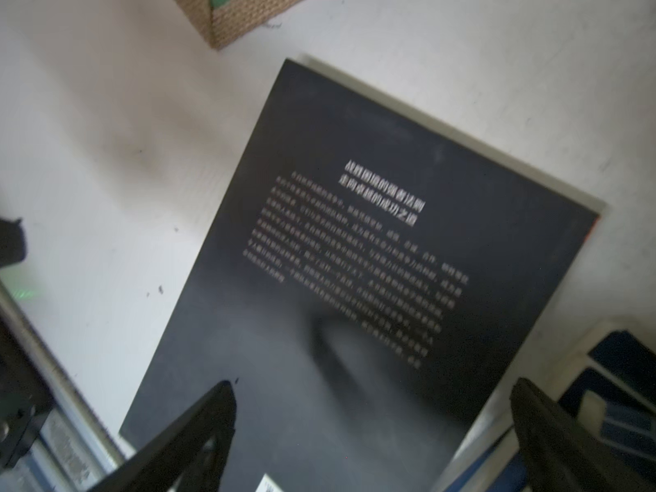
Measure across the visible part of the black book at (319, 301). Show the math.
Real span ≈ 15.3 cm
Edge pixels: (203, 244), (494, 388)
Span in the image = √((494 - 203)² + (388 - 244)²) = 325 px
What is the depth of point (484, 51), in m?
0.12
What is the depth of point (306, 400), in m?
0.13
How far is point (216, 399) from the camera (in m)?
0.09
